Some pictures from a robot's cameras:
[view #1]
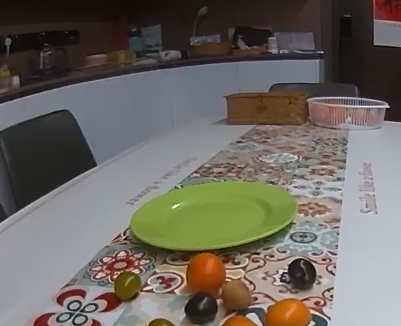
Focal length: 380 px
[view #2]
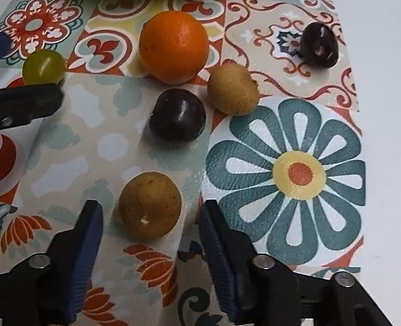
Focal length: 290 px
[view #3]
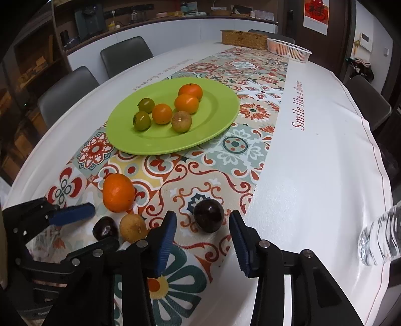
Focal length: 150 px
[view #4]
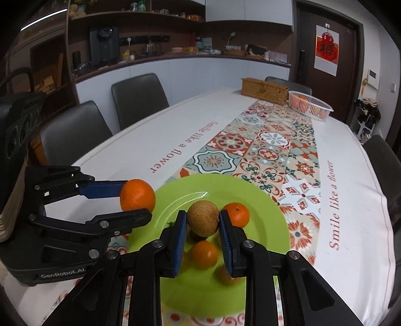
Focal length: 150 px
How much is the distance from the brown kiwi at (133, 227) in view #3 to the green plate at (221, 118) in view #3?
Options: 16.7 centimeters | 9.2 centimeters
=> 16.7 centimeters
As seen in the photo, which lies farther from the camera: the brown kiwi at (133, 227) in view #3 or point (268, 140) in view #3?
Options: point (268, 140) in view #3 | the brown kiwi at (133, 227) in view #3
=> point (268, 140) in view #3
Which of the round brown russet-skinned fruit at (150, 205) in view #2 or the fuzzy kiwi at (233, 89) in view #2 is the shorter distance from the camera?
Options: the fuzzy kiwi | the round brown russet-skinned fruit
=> the round brown russet-skinned fruit
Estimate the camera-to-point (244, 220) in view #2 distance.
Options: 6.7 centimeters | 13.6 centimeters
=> 13.6 centimeters
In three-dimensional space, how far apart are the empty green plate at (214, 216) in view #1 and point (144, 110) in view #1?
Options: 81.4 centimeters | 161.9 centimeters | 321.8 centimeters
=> 161.9 centimeters
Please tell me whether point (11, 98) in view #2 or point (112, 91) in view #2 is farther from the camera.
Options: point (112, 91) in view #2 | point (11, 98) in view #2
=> point (112, 91) in view #2
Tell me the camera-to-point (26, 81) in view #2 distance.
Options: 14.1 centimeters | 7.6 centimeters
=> 14.1 centimeters
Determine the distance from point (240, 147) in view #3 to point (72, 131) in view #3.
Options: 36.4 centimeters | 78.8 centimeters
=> 36.4 centimeters
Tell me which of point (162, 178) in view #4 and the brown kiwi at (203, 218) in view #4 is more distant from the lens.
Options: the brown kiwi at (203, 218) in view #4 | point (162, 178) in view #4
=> point (162, 178) in view #4
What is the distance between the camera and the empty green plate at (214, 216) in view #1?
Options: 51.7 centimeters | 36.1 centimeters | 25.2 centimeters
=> 51.7 centimeters
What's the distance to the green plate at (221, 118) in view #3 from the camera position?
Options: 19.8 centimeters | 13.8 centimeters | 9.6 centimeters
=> 19.8 centimeters
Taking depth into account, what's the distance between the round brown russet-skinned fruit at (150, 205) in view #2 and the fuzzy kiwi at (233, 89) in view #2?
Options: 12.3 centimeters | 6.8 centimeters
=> 6.8 centimeters
